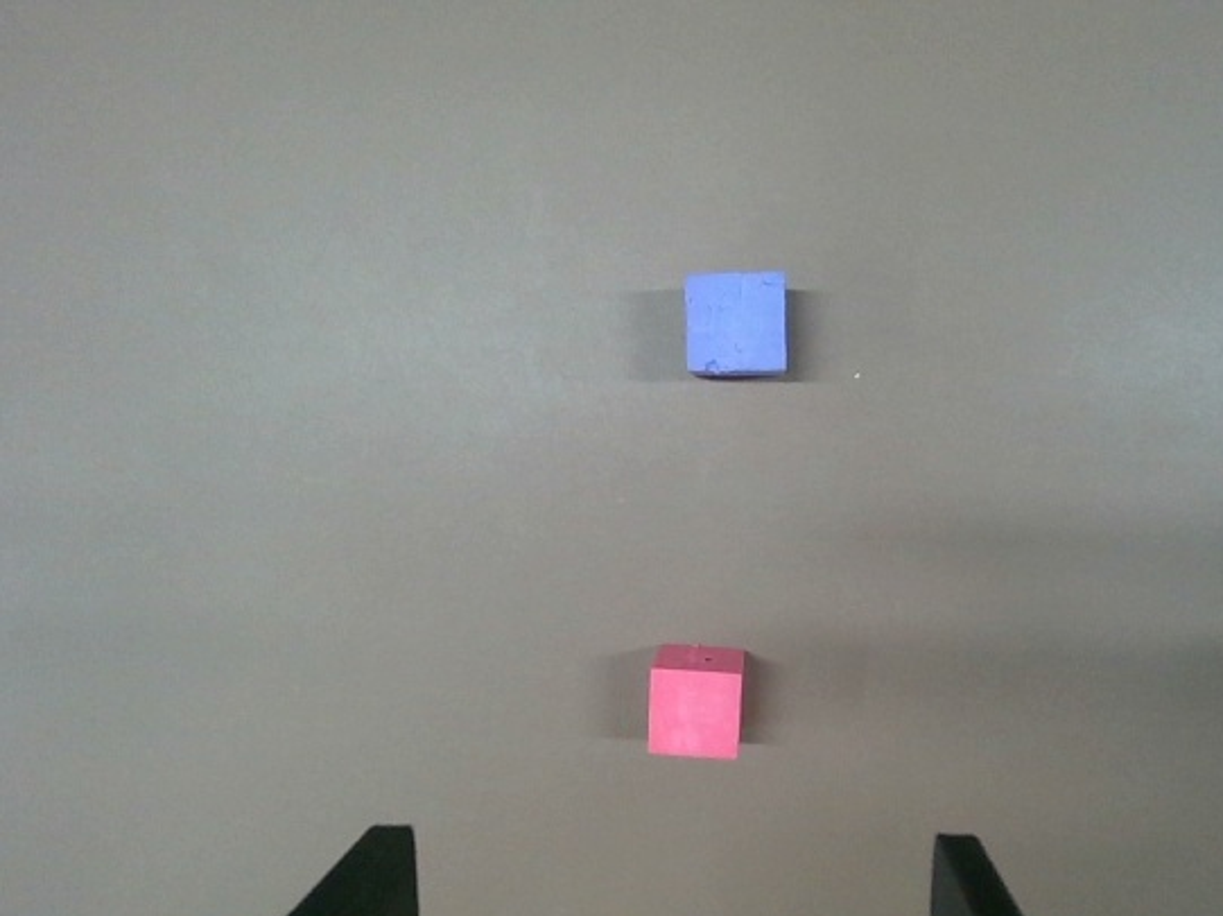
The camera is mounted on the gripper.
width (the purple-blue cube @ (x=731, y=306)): 2.3 in.
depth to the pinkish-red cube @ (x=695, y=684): 22.4 in.
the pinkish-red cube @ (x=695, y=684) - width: 2.3 in.
